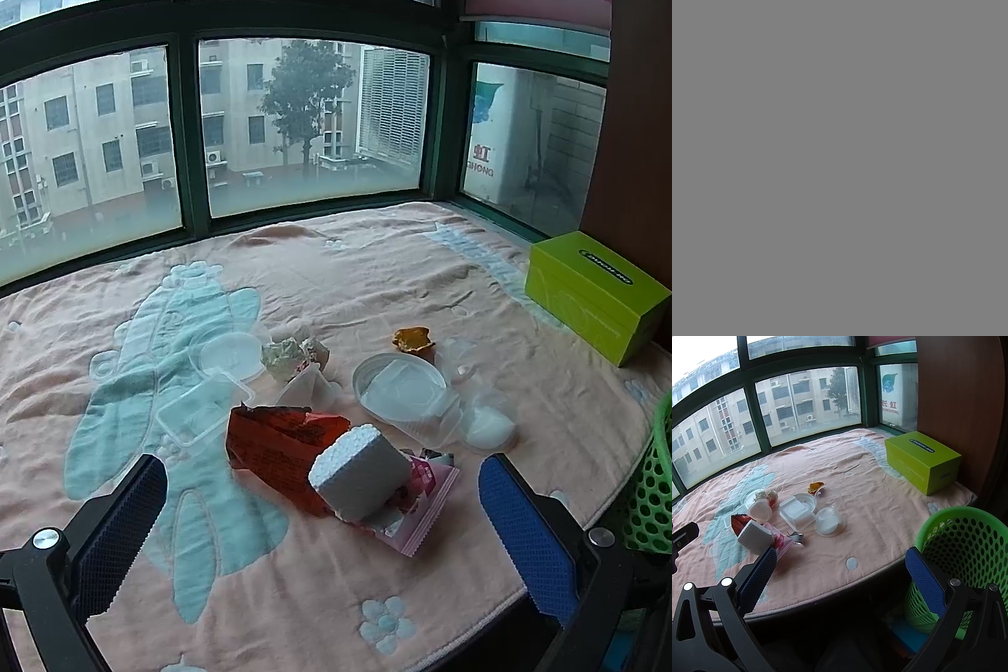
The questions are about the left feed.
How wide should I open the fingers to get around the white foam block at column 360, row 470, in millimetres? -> 60
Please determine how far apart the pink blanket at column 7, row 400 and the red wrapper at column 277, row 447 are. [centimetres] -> 36.9
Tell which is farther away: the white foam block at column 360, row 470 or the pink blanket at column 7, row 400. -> pink blanket
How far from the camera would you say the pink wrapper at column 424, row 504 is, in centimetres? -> 26.1
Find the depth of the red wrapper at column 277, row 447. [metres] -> 0.277
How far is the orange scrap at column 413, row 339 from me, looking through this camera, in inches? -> 17.4
